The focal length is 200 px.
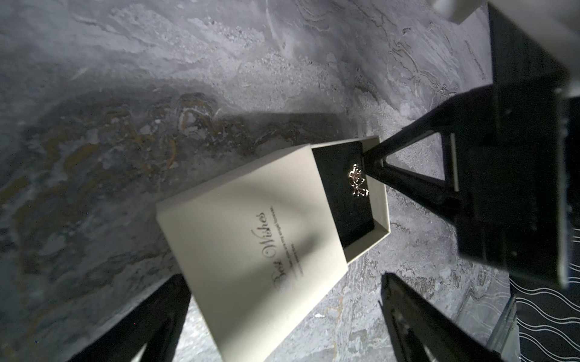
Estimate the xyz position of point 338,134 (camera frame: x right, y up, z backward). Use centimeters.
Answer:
(4.6, 3.1, -17.8)

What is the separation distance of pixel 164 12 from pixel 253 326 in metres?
0.15

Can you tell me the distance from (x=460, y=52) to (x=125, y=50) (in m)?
0.50

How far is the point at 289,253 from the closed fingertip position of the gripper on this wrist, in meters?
0.01

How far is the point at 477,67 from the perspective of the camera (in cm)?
41.4

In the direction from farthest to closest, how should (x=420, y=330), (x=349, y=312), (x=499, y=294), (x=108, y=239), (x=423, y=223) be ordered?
(x=499, y=294), (x=423, y=223), (x=349, y=312), (x=108, y=239), (x=420, y=330)

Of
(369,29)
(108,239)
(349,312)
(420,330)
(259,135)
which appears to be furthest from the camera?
(369,29)

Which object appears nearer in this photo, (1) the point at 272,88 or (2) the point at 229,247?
(2) the point at 229,247

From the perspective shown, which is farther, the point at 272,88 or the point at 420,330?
the point at 272,88

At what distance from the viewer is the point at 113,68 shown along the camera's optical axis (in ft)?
0.31

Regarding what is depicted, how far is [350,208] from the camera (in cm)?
17.0

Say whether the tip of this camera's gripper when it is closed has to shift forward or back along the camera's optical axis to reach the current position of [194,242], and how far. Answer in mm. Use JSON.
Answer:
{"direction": "back", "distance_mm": 19}

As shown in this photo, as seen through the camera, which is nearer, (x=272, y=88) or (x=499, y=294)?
(x=272, y=88)

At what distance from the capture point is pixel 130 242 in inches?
3.80

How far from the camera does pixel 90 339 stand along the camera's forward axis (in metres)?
0.09

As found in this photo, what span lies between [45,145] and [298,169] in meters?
0.11

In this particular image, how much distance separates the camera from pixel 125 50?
0.319ft

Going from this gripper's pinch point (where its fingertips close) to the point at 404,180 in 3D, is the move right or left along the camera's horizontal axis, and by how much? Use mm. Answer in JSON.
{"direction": "right", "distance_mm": 83}

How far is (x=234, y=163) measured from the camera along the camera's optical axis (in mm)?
125

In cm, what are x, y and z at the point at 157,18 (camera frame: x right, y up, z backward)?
(-6.7, 7.4, -10.5)

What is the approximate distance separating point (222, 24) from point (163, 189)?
0.10 m

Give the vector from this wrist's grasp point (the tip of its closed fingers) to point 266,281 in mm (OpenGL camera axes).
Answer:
(-9, 4, 5)

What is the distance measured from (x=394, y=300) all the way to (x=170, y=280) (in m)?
0.10

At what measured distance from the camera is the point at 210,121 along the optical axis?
4.64 inches

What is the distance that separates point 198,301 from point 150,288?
0.139 feet

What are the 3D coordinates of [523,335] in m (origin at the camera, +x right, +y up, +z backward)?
(0.611, -0.396, -0.521)

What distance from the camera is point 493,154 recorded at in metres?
0.09
